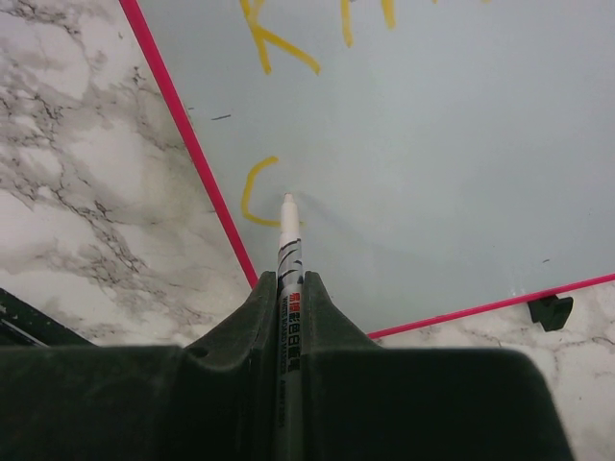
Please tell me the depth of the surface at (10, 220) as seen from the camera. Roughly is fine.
32 centimeters
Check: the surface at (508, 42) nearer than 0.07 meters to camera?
no
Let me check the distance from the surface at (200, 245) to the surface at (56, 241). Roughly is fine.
13 centimeters
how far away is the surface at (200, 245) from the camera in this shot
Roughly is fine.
31 centimeters
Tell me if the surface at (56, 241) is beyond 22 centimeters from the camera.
yes
